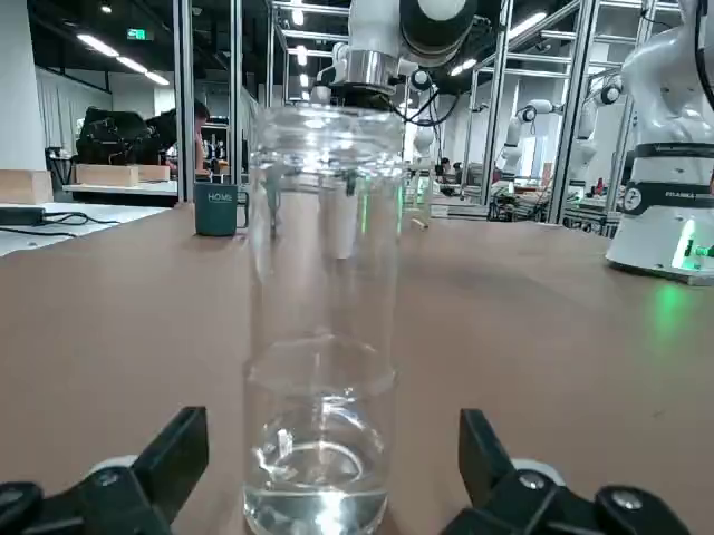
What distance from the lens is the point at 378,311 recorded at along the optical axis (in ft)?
0.527

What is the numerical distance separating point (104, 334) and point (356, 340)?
0.951ft

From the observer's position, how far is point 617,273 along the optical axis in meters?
0.728

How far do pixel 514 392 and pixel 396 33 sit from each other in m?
0.446

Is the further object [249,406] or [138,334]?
[138,334]

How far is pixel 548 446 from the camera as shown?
24.5 centimetres

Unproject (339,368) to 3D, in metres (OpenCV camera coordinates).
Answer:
(-0.007, 0.035, 0.158)

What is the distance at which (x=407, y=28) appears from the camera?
0.513 meters

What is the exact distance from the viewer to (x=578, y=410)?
0.931 ft

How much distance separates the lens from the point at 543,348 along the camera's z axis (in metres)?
0.385

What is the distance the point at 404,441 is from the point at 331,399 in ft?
0.334

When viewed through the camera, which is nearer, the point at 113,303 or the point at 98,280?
the point at 113,303

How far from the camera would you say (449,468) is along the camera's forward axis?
22.2 centimetres

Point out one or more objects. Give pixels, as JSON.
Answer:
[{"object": "clear bottle", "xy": [320, 336]}]

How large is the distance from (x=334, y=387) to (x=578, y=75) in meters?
1.527

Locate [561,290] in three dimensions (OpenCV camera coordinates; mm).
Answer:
(280, 23, 596)

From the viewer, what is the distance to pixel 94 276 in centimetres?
52.0

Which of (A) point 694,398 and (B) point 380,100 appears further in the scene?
(B) point 380,100
